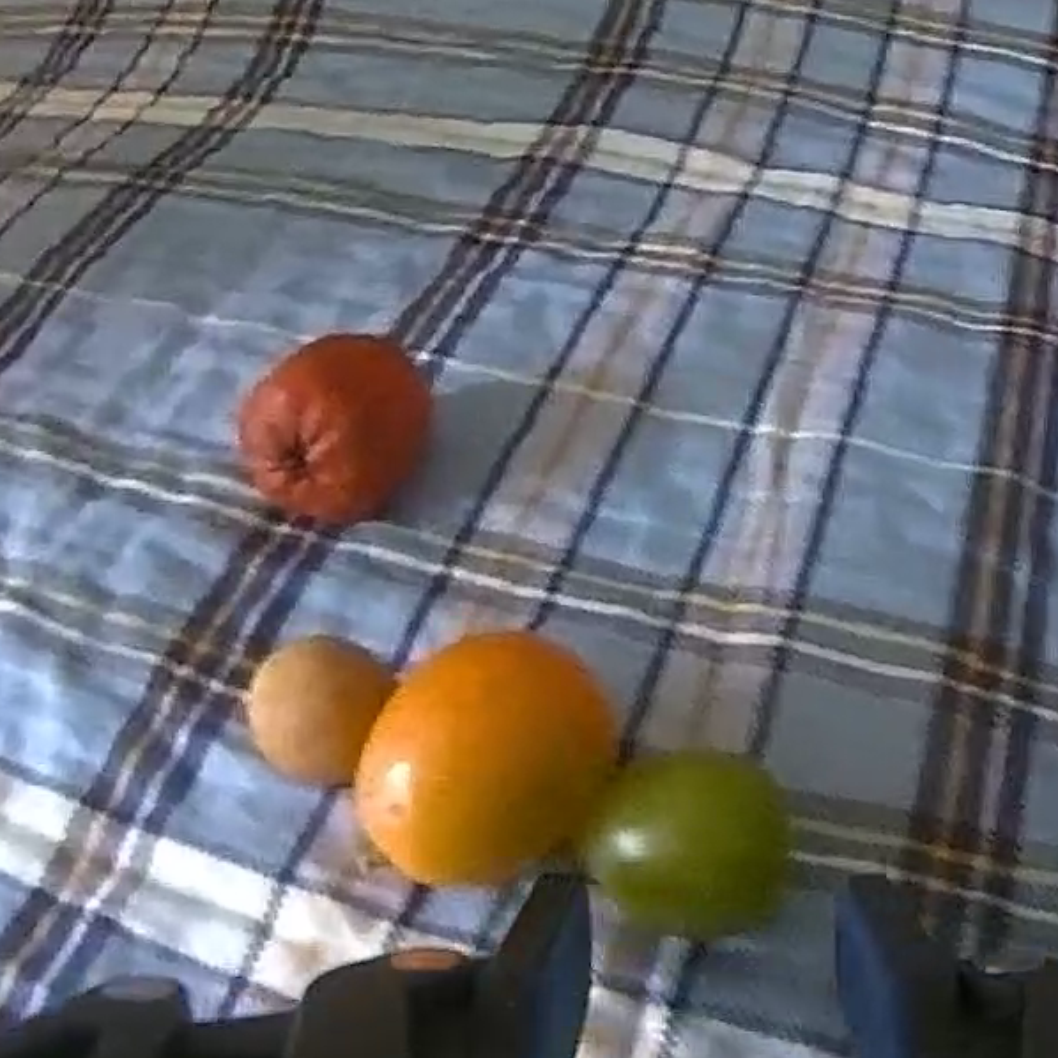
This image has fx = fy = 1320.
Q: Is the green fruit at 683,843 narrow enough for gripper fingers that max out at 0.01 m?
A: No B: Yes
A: A: No
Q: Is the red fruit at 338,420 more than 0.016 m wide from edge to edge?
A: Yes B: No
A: A: Yes
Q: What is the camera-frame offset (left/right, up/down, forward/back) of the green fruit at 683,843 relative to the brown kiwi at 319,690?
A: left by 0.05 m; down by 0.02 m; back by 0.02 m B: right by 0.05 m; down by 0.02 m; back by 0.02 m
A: B: right by 0.05 m; down by 0.02 m; back by 0.02 m
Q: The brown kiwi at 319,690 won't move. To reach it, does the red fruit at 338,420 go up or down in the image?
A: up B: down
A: B: down
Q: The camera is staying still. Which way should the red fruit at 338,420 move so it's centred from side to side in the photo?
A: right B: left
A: A: right
